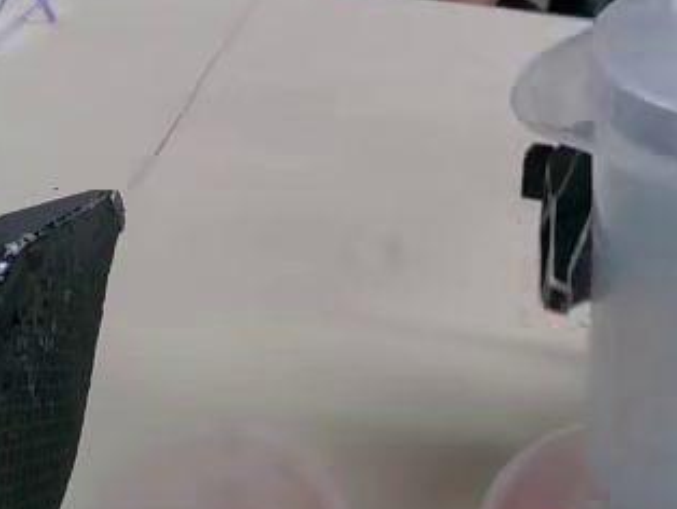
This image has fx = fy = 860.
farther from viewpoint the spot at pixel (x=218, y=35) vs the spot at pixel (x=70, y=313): the spot at pixel (x=218, y=35)
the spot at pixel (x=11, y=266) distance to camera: 7.4 cm
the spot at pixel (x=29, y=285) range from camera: 7.7 cm
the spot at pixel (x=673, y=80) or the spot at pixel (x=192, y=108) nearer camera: the spot at pixel (x=673, y=80)
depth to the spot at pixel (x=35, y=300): 7.8 cm
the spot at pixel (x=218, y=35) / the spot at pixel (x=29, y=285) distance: 55.8 cm
